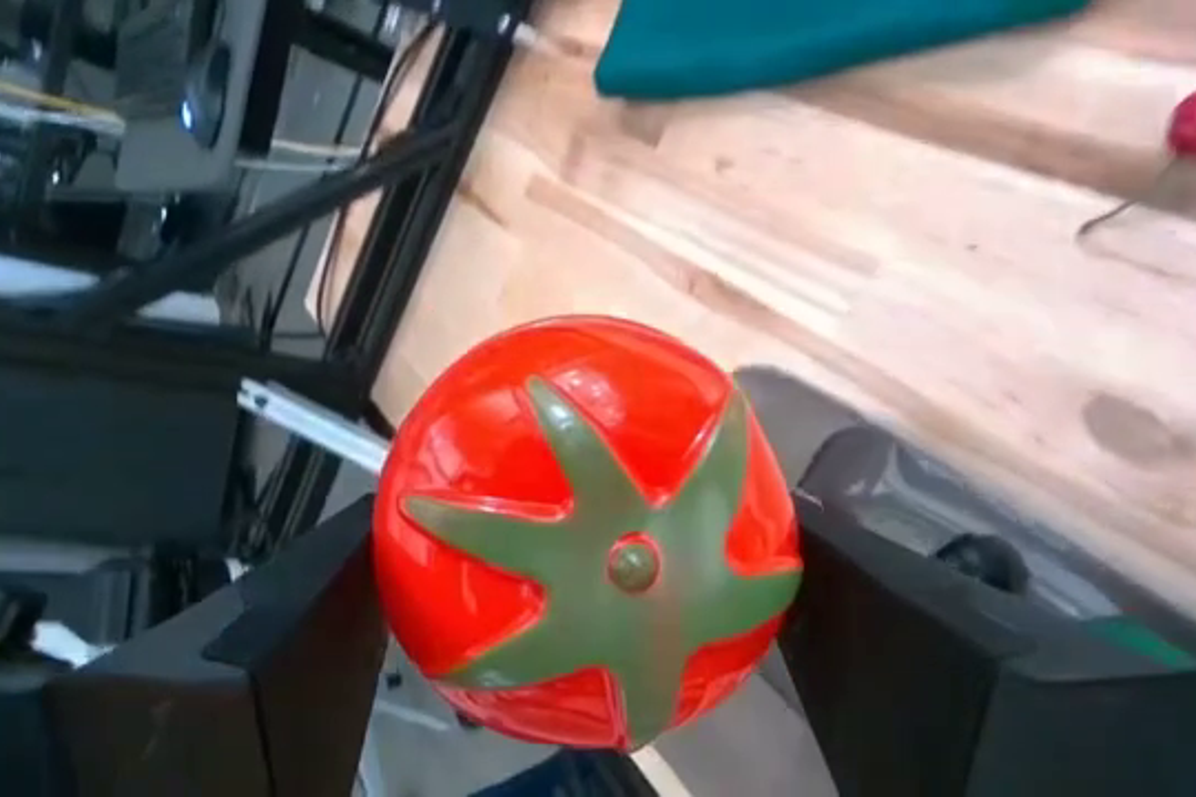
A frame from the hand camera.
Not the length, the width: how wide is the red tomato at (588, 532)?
approximately 0.050 m
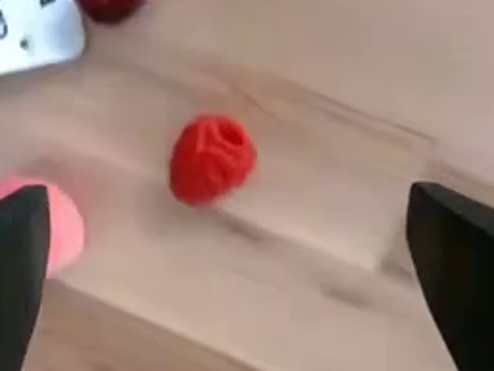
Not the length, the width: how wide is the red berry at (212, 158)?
approximately 0.024 m
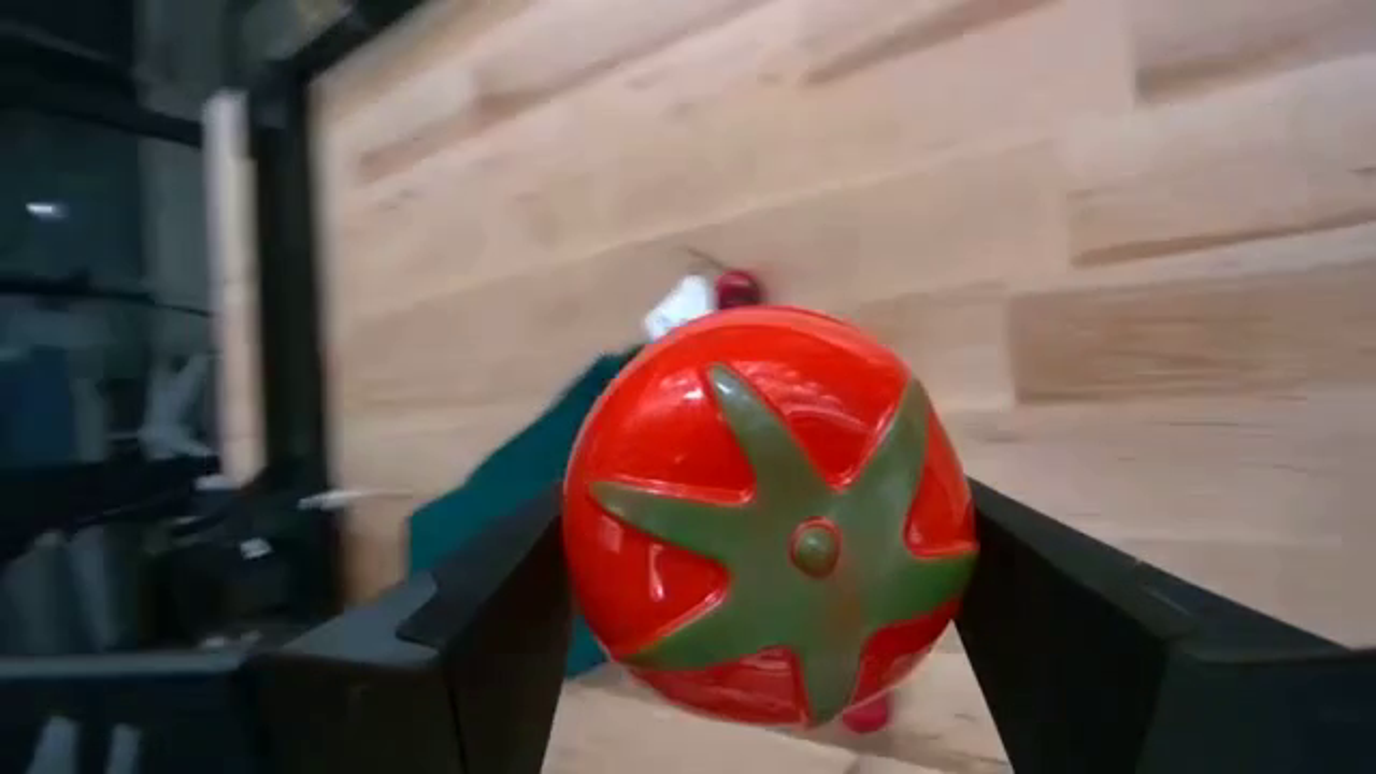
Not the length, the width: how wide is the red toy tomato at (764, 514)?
approximately 0.050 m
